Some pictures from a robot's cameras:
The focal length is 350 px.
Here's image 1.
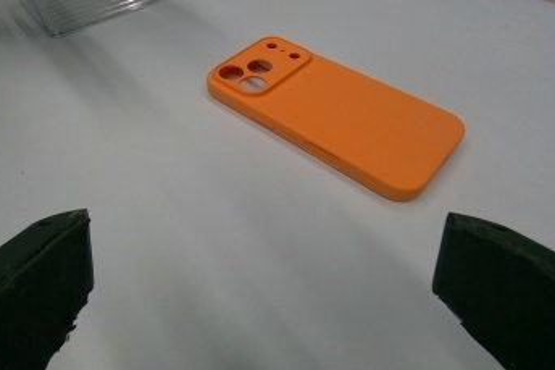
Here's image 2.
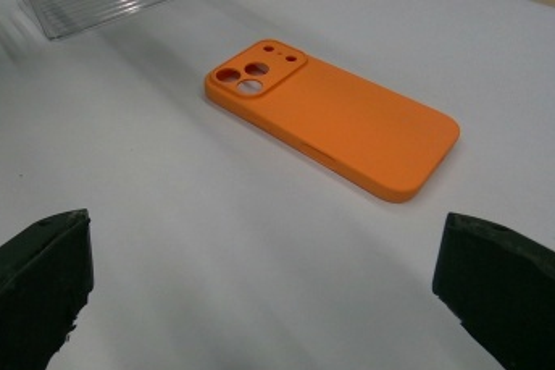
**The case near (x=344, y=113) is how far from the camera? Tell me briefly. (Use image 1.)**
Close to 20.8 cm.

